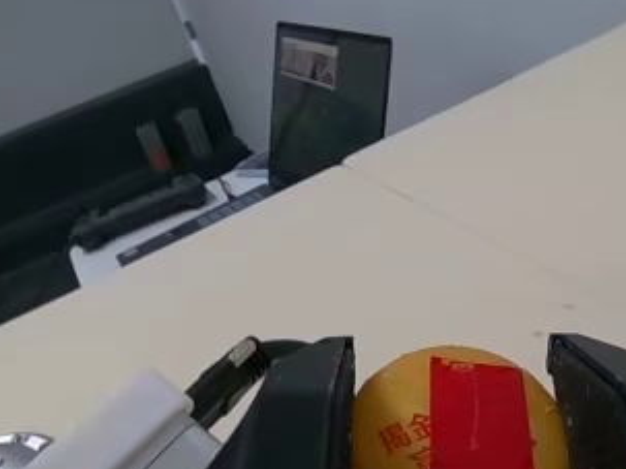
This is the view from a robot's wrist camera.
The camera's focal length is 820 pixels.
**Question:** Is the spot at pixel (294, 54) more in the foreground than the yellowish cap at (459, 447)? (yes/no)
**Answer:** No.

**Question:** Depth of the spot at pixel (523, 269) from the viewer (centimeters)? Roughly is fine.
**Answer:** 49 cm.

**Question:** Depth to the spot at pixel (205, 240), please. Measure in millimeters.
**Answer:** 697 mm.

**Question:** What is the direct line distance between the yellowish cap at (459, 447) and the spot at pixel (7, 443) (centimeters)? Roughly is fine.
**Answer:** 23 cm.

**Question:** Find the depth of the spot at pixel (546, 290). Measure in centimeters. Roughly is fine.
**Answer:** 46 cm.

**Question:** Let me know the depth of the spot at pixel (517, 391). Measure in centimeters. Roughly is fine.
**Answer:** 9 cm.

